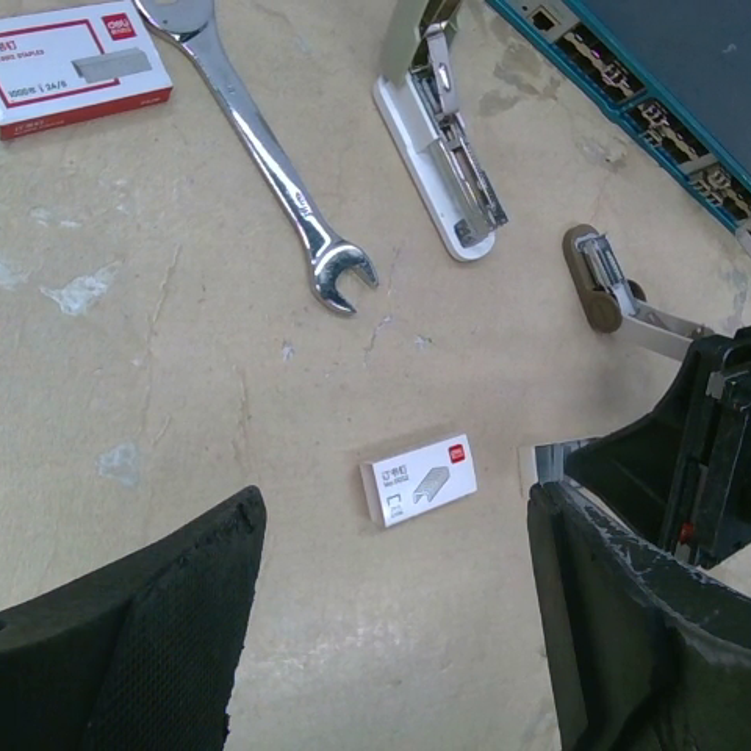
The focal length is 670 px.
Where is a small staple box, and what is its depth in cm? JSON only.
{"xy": [418, 479], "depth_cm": 32.2}
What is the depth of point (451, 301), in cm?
36.0
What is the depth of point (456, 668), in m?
0.34
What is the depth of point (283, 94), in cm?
31.8
